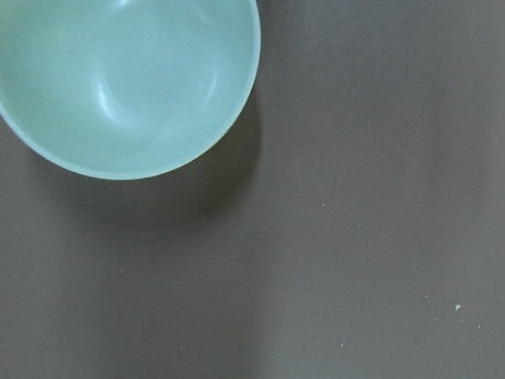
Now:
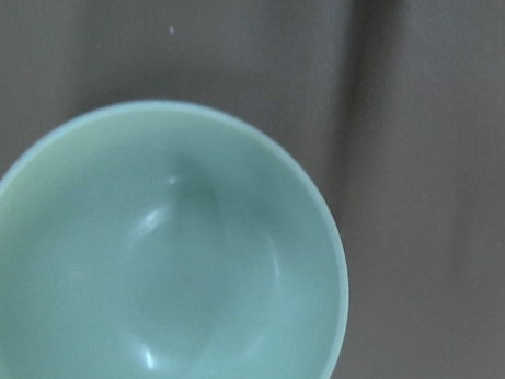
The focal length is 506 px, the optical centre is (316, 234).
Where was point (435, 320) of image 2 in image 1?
[347, 97]
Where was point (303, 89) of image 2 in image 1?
out of view
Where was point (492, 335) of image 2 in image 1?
[393, 108]
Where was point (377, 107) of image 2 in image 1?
out of view
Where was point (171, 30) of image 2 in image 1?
out of view
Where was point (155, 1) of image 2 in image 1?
out of view
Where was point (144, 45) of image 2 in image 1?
out of view
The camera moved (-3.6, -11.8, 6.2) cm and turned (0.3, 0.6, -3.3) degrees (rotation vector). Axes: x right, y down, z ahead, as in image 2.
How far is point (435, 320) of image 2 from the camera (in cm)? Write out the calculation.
Same point in image 1: (347, 97)
Lens distortion: small
With the camera's turn undone = (347, 97) rotated by (-0.3, -0.6, 3.3) degrees = (349, 102)
Disparity in y = 102 − 320 = -218 px
Pixels from centre = 102 − 234 = -132 px
Depth = (focal length × move down − pixels from centre × move ahead) / disparity = (506 × (-11.8) − (-132) × 6.2) / (-218) = (-5970.8 − (-818.4)) / (-218) = -5152.4 / (-218) = 23.6 cm
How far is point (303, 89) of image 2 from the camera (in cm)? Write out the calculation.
Same point in image 1: out of view, so can't triangulate
Depth by eye ≈ 23.3 cm
